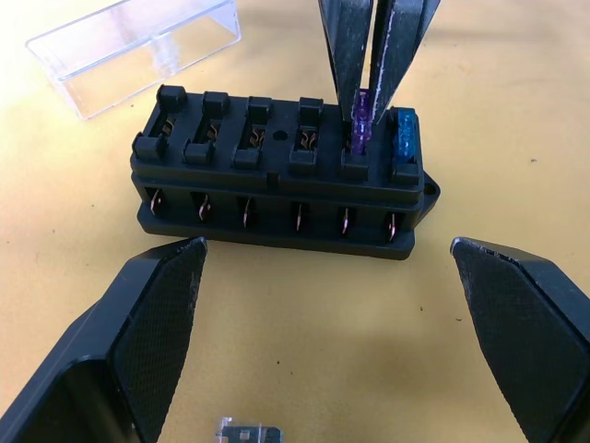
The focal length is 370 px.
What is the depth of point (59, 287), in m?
0.124
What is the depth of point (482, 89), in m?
0.178
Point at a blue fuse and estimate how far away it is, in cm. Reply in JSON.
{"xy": [404, 140], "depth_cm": 11.2}
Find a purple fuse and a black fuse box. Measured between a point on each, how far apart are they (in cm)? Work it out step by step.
Purple fuse: at (361, 114), depth ≈ 11.1 cm
Black fuse box: at (242, 170), depth ≈ 11.4 cm
Offset in the image plane ≈ 4.0 cm
Depth offset = 11.4 - 11.1 = 0.3 cm
Total distance = √(offset in the image plane² + depth offset²) = √(4.0² + 0.3²) = 4.0 cm
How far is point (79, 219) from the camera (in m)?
0.139
